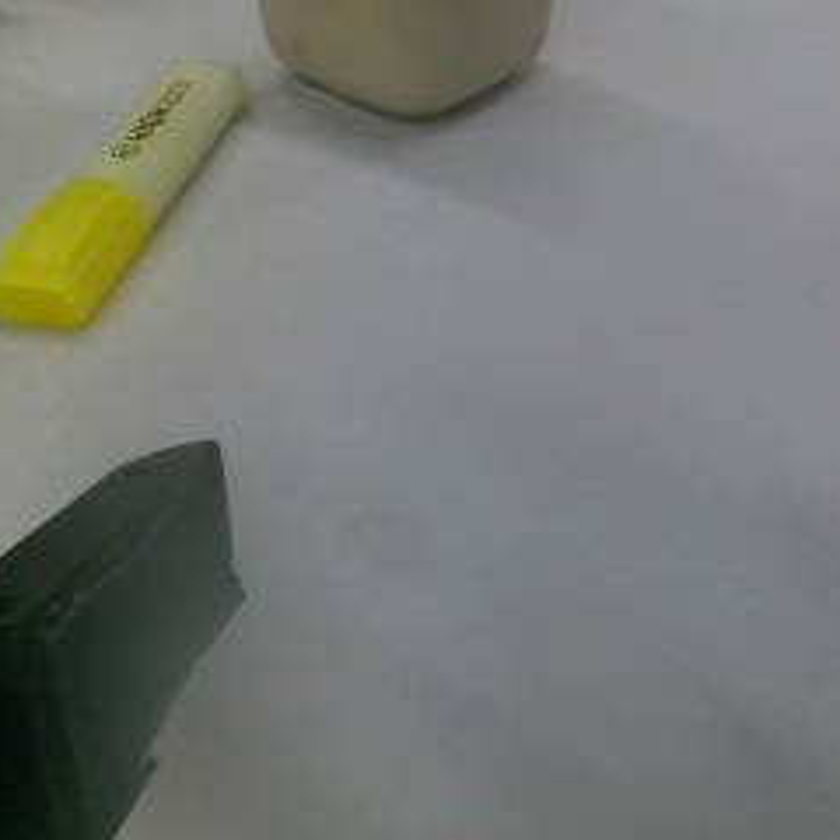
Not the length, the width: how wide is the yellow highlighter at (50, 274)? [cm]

I'd estimate 2.2 cm.

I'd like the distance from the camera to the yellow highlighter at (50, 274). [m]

Close to 0.168 m.

